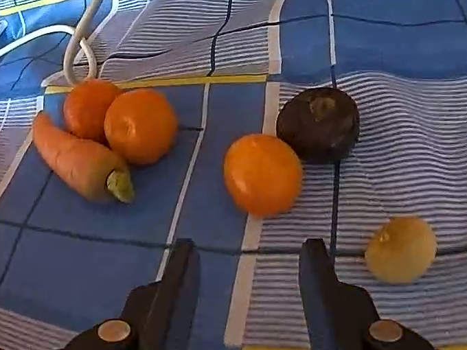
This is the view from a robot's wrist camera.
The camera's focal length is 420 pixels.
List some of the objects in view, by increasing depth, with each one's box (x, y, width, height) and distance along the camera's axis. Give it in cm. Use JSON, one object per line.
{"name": "yellow potato", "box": [365, 216, 72, 67], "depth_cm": 14.6}
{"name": "orange fruit", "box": [223, 134, 80, 83], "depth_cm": 18.0}
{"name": "dark purple round fruit", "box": [276, 87, 84, 76], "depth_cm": 19.5}
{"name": "orange carrot", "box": [32, 112, 102, 91], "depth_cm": 20.3}
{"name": "orange fruit", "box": [104, 88, 73, 77], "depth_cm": 21.2}
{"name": "orange fruit", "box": [62, 78, 59, 65], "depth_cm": 23.1}

